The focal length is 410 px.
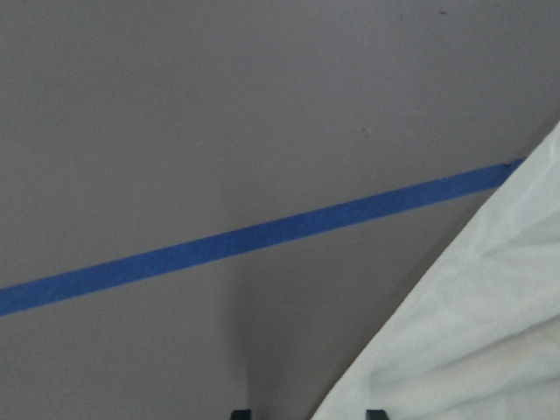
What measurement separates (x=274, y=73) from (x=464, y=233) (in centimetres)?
10.8

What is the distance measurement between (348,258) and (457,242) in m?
0.05

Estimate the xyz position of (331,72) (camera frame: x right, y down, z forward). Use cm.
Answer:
(2.3, -6.3, 18.2)

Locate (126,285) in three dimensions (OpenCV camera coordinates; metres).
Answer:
(-0.061, 0.029, 0.162)

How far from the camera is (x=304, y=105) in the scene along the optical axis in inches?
7.04

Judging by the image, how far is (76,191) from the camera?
0.16 m

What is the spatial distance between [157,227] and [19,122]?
0.07 m

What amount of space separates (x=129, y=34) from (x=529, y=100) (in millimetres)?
185

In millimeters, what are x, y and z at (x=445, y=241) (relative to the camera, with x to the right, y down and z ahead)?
(73, 13, 180)

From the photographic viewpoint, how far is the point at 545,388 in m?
0.17

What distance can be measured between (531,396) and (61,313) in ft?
0.64

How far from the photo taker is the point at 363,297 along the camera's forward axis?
0.17m

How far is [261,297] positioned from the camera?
167mm

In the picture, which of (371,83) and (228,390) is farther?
(371,83)

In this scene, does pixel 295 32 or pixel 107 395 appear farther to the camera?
pixel 295 32

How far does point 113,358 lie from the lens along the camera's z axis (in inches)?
6.23

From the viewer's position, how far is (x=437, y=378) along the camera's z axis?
16.6 centimetres

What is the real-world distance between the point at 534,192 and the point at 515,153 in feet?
0.07

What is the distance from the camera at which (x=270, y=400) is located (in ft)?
0.54

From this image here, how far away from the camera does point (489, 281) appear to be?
174 millimetres
